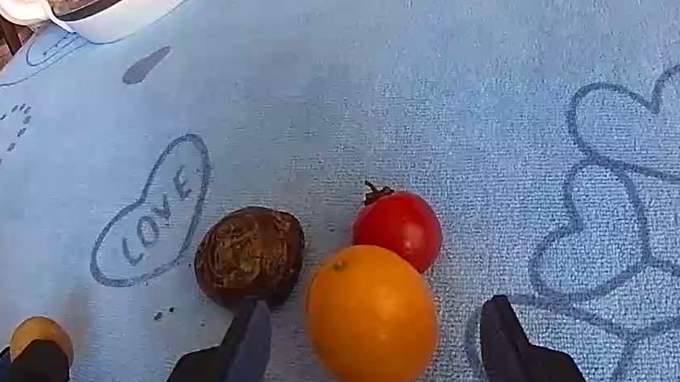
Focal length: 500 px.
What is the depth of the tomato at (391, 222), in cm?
16.3
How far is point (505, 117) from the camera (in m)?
0.196
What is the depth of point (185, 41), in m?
0.297
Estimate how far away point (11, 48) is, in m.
1.544
